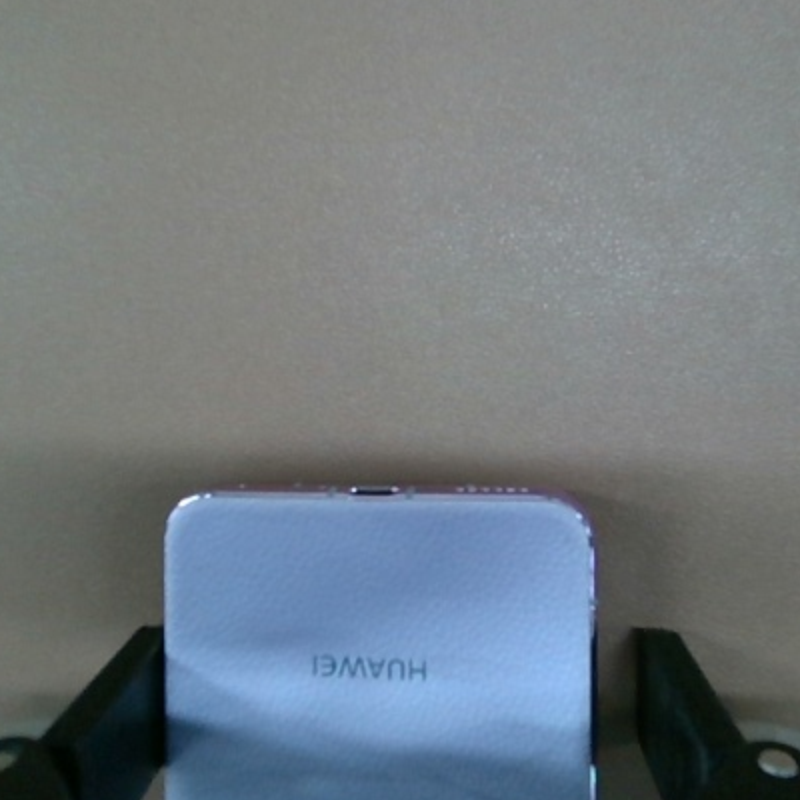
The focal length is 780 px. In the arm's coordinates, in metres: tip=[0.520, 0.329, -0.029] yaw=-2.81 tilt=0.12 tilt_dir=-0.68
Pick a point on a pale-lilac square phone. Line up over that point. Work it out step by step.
Pale-lilac square phone: at (377, 663)
Where the gripper would land: (409, 645)
Error right in the picture: about -0.001 m
Error up in the picture: about 0.011 m (measured parallel to the ground, though from here the point appears below the landing spot)
Picture right, in the arm's axes = (cos(yaw), sin(yaw)) = (cos(-2.81), sin(-2.81)) = (-0.946, -0.326)
Picture up, in the arm's axes = (-sin(yaw), cos(yaw)) = (0.326, -0.946)
Move = error right * picture right + error up * picture up = -0.001 * (-0.946, -0.326) + 0.011 * (0.326, -0.946) = (0.005, -0.010) m
Goal = tip + move = (0.520, 0.329) + (0.005, -0.010) = (0.525, 0.319) m
Distance to move = sqrt(0.005^2 + (-0.010)^2) = 0.011 m
Lined up already (within 0.02 m)? 0.011 < 0.02, so yes
